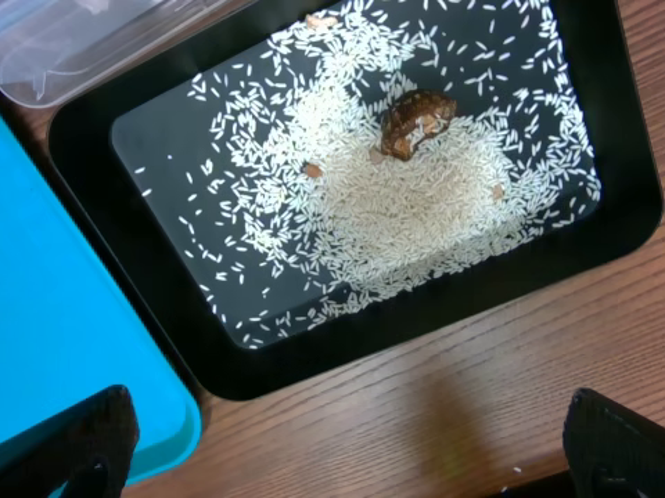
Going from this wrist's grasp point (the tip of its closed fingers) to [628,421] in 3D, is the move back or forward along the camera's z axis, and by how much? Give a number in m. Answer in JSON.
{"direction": "back", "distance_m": 0.021}

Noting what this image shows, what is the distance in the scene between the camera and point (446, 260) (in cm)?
27.5

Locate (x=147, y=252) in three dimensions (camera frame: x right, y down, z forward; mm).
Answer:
(-108, 2, 267)

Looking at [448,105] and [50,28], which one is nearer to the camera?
[50,28]

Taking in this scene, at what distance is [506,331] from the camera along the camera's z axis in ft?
0.960

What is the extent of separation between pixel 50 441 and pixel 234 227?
20.8 cm

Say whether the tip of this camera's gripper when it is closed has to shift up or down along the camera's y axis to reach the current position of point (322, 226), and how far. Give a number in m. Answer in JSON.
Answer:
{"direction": "up", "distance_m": 0.048}

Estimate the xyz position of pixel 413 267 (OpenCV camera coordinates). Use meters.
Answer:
(0.050, 0.012, 0.277)

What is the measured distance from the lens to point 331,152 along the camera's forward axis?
256mm

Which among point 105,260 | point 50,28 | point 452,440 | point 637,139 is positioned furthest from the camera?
point 452,440

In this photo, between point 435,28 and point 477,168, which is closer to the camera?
point 435,28

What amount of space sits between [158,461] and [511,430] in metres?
0.256

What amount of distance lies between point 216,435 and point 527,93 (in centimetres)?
30.6

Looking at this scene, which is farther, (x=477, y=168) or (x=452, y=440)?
(x=452, y=440)

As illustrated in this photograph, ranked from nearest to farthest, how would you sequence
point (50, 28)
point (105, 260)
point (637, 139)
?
1. point (50, 28)
2. point (637, 139)
3. point (105, 260)

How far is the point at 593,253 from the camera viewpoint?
24.6 cm

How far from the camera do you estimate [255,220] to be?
0.892 feet

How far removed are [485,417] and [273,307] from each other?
17.0 cm

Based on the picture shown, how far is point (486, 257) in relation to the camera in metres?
0.274

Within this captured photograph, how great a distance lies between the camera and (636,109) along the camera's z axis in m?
0.213

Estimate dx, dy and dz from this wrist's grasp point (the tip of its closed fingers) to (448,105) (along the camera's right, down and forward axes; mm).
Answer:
(56, -108, 133)

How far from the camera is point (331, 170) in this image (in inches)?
10.19

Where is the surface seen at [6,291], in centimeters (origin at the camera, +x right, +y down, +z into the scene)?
(-21.1, 2.7, 29.6)

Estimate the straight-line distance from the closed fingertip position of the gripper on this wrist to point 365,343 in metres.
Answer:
0.177

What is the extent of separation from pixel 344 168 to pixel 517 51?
0.111m

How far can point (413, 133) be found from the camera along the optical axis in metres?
0.231

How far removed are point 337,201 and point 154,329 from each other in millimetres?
146
